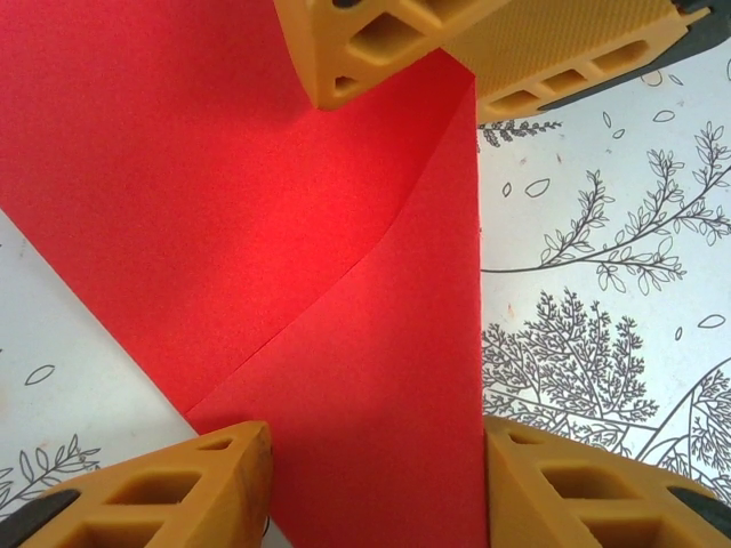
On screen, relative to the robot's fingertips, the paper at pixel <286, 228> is higher.
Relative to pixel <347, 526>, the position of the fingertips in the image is higher.
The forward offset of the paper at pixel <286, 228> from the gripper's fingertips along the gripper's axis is 30 millimetres.
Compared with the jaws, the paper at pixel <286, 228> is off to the left.
